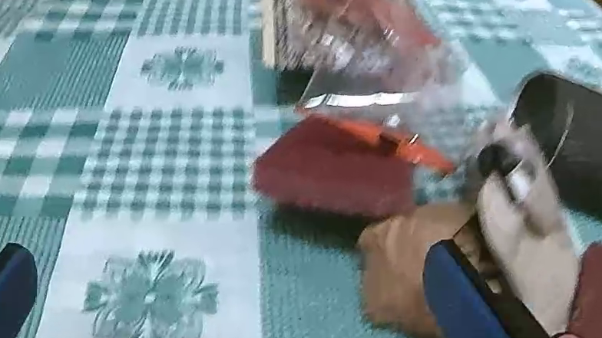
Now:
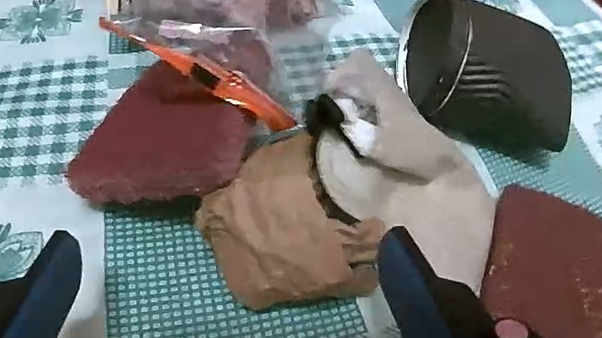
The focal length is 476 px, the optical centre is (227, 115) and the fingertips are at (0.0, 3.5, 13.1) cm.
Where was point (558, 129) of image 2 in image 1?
out of view
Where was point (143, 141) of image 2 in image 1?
[316, 179]
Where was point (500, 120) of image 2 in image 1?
[588, 186]
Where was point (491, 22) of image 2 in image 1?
[585, 99]
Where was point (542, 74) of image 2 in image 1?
out of view
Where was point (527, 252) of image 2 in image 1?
out of view
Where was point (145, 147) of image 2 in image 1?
[319, 184]
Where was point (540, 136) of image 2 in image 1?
out of view
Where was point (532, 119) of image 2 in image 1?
out of view
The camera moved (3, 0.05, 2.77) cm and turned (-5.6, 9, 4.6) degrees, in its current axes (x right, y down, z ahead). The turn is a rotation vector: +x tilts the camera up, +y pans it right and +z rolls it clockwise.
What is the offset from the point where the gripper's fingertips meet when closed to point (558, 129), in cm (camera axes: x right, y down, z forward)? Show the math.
In image 1: out of view, so can't triangulate
Depth by eye ≈ 16.8 cm
Right of the camera ≈ 14.2 cm
Down from the camera ≈ 0.6 cm
From the fingertips = (right, down, depth) - fingertips = (14.2, 0.6, 16.8) - (0.0, 3.5, 13.1) = (14.2, -2.9, 3.7) cm
Would closing now pinch that exact spot? no
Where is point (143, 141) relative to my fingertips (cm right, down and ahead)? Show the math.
In image 1: (316, 179)
Lens distortion: small
Without the rotation = (316, 179) rotated by (5.6, -9, -4.6) degrees = (243, 127)
Disparity in x = 243 - 143 = 100 px
Pixels from centre = 243 - 227 = 16 px
Depth = (focal length · move right - pixels from centre · move ahead) / disparity = (476 · 3 - 16 · 2.77) / 100 = (1428 - 44.32) / 100 = 1383.68 / 100 = 13.8 cm
Right of the camera = (x - centre x) · depth / focal length = (143 - 227) · 13.8 / 476 = -2.4 cm
Down from the camera = (y - centre y) · depth / focal length = (141 - 115) · 13.8 / 476 = 0.8 cm
From the fingertips = (right, down, depth) - fingertips = (-2.4, 0.8, 13.8) - (0.0, 3.5, 13.1) = (-2.4, -2.7, 0.7) cm
Would closing now pinch that exact spot? no
